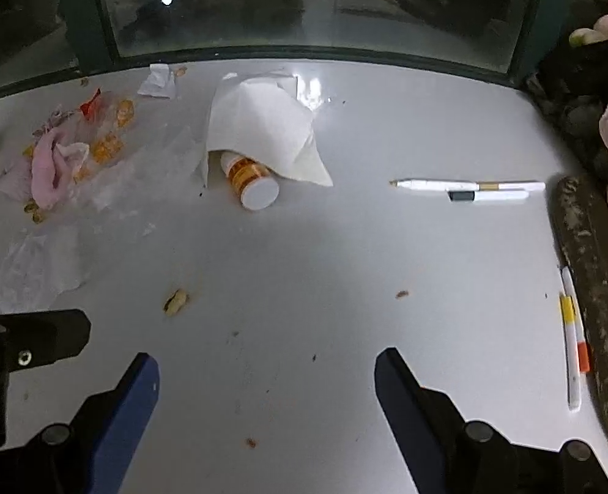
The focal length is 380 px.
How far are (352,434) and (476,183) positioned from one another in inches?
13.55

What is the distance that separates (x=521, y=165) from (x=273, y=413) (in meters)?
0.475

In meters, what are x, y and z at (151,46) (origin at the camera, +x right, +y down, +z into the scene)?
(-0.274, -0.382, 0.588)

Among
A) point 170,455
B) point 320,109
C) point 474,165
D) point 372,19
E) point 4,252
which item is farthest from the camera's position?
point 372,19

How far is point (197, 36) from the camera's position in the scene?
584mm

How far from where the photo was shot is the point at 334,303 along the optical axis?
333mm

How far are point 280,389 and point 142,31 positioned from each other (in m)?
0.641

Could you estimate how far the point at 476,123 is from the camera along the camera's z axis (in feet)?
1.738

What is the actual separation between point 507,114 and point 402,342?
1.609ft

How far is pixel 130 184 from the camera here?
0.399m

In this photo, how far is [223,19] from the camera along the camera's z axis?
560 mm

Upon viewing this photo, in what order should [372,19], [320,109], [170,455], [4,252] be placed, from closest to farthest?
[170,455]
[4,252]
[320,109]
[372,19]

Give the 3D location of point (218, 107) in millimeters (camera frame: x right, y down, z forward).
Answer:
(-92, -157, 389)

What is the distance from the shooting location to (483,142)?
19.77 inches

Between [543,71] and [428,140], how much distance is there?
14.19 inches

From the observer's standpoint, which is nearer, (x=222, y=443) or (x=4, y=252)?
(x=222, y=443)

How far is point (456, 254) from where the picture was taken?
14.73 inches

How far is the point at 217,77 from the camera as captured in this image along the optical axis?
56.5 centimetres

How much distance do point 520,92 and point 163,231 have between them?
71.4cm

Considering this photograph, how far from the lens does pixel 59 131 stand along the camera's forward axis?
1.239 feet

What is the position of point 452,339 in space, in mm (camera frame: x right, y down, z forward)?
(138, 82, 317)

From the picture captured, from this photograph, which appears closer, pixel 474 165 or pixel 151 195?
pixel 151 195

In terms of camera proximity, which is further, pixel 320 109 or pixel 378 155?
pixel 320 109
